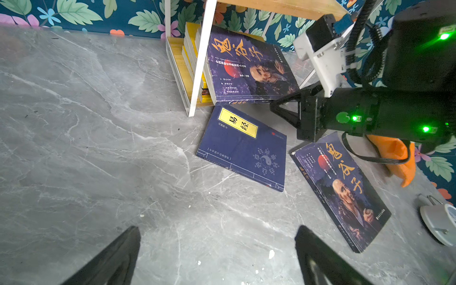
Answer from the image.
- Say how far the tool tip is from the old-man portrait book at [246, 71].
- approx. 29.5 cm
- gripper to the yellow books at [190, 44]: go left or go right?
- left
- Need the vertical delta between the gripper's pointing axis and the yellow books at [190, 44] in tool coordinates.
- 11.2 cm up
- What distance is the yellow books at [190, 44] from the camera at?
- approx. 32.4 cm
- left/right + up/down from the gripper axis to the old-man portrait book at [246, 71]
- 6.0 cm right, 6.7 cm up
